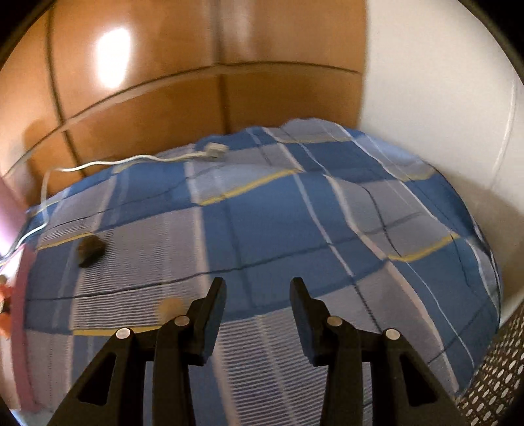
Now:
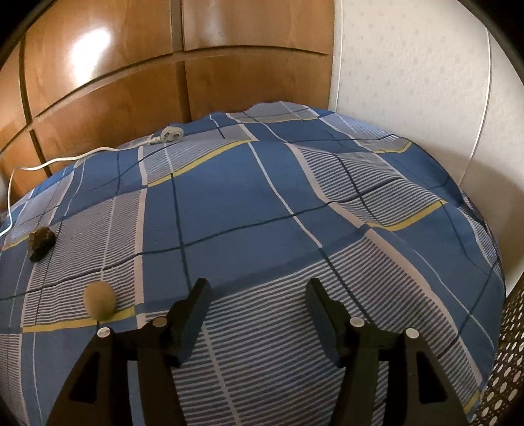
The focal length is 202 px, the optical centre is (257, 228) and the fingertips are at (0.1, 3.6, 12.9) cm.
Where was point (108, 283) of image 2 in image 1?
[174, 296]
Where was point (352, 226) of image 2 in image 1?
[376, 258]
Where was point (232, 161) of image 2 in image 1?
[279, 189]
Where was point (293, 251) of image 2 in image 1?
[330, 278]
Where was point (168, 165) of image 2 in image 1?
[218, 186]
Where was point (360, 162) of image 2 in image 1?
[388, 193]
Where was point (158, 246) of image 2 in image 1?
[218, 266]
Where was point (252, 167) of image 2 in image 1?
[296, 197]
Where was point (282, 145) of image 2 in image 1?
[323, 178]
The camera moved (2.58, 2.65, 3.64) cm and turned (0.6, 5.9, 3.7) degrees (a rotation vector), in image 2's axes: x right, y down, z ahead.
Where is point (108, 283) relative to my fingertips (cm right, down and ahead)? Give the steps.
Match in image 1: (174, 296)
Lens distortion: too large to triangulate
Estimated depth ≈ 10.5 cm
Right of the camera ≈ -10.1 cm
Down from the camera ≈ 3.7 cm
Offset = (right, down, depth) − fingertips = (-10.1, 3.7, 10.5) − (0.1, 3.6, 12.9) = (-10.2, 0.1, -2.4) cm
Would closing now pinch that exact spot? no
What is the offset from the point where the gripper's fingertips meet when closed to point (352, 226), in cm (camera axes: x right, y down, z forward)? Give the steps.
Match in image 1: (376, 258)
Lens distortion: too large to triangulate
Estimated depth ≈ 15.0 cm
Right of the camera ≈ 7.6 cm
Down from the camera ≈ -0.1 cm
Offset = (right, down, depth) − fingertips = (7.6, -0.1, 15.0) − (0.1, 3.6, 12.9) = (7.5, -3.7, 2.1) cm
Would closing now pinch that exact spot? no
